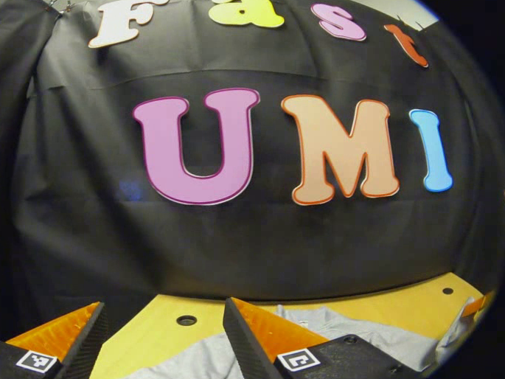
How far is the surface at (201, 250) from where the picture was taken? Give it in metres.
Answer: 0.589 metres
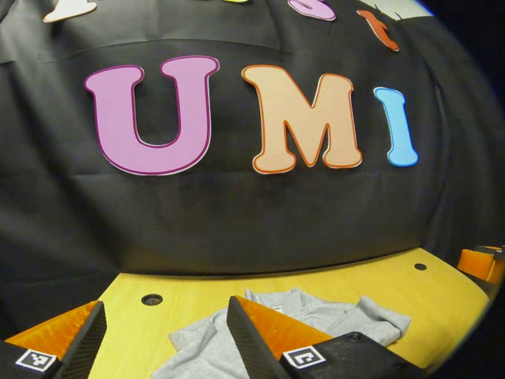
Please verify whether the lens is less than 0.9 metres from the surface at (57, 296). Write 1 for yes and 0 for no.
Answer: 1
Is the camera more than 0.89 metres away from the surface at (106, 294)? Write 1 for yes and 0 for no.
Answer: 0
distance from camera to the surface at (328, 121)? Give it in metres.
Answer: 0.549 metres
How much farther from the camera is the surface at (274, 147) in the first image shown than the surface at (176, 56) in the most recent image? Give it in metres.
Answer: 0.144 metres
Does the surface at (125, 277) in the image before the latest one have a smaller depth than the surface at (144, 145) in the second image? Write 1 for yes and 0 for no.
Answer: 0
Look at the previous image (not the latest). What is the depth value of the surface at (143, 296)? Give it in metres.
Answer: 0.582 metres
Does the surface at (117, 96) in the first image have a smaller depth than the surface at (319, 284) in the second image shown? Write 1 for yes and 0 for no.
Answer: 1
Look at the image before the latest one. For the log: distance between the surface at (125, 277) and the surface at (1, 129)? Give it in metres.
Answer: 0.615 metres
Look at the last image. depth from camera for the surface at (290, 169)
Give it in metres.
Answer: 0.543 metres
